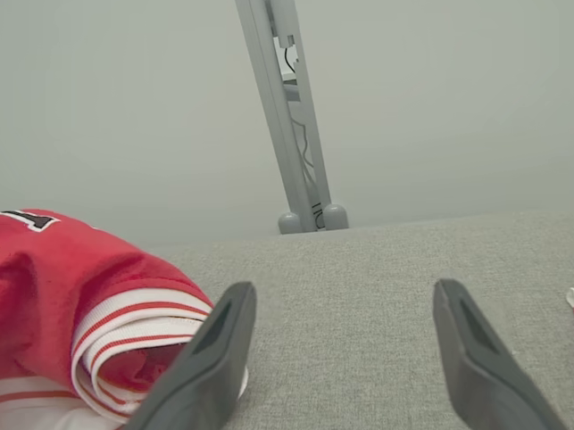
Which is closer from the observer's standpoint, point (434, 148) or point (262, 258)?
point (262, 258)

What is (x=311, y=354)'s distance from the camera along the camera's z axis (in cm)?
25.4

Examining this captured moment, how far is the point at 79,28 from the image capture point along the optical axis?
65.5 centimetres

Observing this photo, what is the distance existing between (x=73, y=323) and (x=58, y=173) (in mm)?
629

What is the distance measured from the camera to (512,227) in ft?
1.14

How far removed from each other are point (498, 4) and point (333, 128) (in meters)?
0.27

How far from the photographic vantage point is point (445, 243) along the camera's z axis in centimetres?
34.4

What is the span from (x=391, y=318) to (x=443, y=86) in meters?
0.45

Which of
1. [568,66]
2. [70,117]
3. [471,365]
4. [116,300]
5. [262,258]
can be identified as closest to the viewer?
[471,365]

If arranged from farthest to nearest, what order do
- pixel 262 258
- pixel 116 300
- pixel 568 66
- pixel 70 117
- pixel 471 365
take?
pixel 70 117
pixel 568 66
pixel 262 258
pixel 116 300
pixel 471 365

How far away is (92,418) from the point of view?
23.6cm

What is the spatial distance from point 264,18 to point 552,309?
52.8 cm

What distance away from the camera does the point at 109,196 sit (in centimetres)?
77.4

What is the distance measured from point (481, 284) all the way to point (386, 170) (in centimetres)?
42.6

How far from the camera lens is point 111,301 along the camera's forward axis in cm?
21.4

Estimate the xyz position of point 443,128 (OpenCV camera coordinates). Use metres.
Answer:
(0.229, -0.127, 0.643)

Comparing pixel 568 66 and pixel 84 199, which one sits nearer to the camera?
pixel 568 66

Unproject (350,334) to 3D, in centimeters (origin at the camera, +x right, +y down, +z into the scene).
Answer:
(3.8, 7.3, 26.2)

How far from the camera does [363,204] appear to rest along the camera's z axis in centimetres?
72.7

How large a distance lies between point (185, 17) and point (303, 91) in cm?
18.2

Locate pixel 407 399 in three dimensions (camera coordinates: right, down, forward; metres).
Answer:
(0.060, 0.093, 0.210)

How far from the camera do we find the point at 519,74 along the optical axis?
0.59 meters
